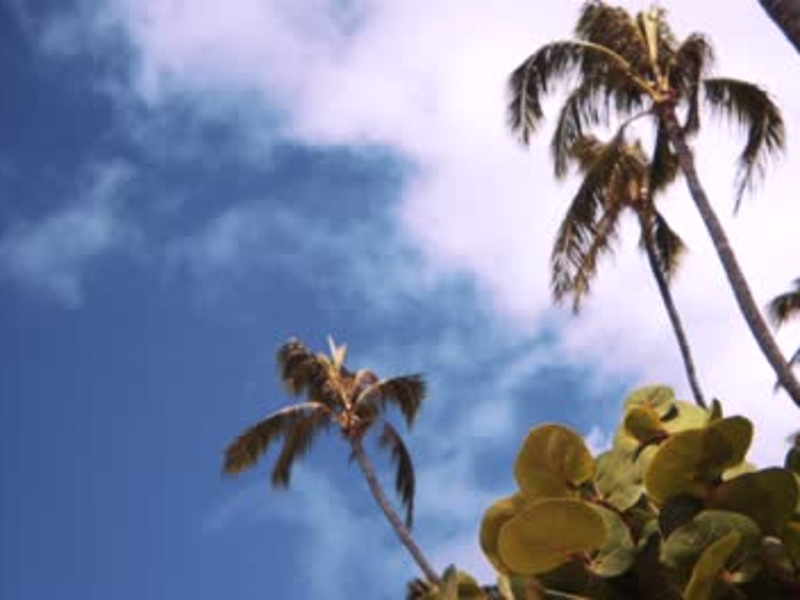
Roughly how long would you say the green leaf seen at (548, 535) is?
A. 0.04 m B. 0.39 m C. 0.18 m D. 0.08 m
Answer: C
